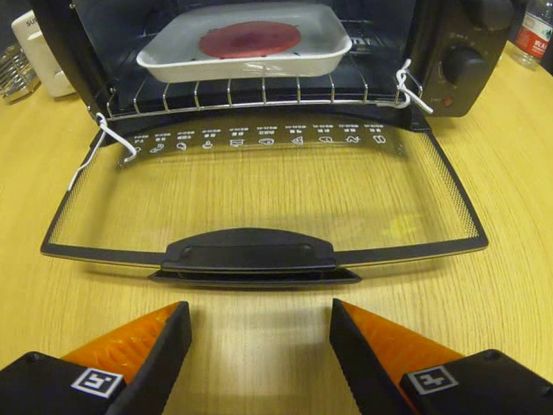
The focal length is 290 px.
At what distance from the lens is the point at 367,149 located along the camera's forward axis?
0.217 m

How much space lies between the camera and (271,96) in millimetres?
199

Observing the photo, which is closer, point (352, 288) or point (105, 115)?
point (352, 288)

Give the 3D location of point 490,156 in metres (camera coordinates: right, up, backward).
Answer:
(0.203, 0.050, -0.215)

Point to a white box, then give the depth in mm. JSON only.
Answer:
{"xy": [41, 54], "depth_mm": 217}

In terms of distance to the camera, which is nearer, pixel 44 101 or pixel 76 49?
pixel 76 49

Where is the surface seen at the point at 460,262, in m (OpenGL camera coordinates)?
(0.126, -0.045, -0.167)

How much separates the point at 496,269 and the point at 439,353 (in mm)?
124

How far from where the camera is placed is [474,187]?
7.81 inches

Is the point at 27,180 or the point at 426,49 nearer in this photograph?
the point at 426,49

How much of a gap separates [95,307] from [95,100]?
177mm

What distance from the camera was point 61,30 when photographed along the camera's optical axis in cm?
11.8

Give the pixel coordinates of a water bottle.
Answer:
[536, 26]

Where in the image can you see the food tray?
(245, 54)

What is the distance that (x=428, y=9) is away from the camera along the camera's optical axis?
0.130 meters

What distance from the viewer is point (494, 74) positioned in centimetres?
30.2

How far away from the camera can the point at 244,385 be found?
0.134 m

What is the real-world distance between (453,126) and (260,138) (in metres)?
0.190

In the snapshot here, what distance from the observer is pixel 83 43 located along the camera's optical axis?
140 mm

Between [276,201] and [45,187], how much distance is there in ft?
0.735

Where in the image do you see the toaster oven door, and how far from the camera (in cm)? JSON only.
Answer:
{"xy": [257, 198], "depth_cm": 19.6}

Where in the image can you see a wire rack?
(12, 74)
